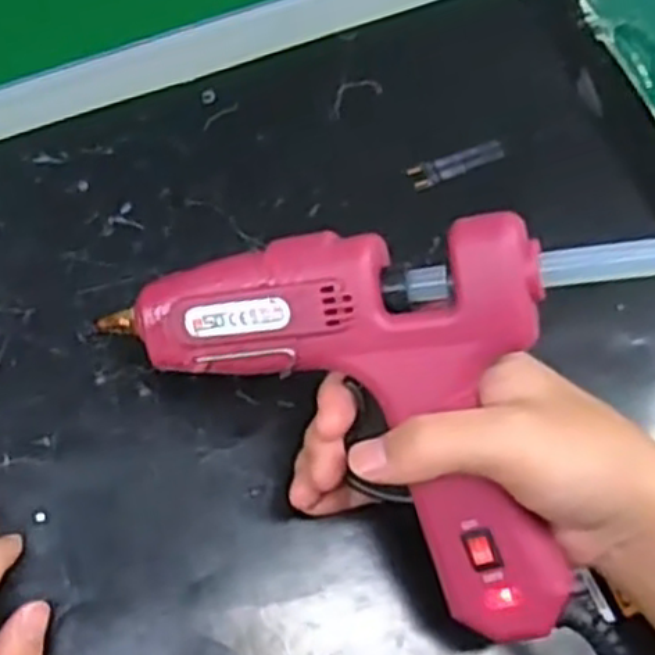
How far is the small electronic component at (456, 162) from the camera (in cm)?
44.4
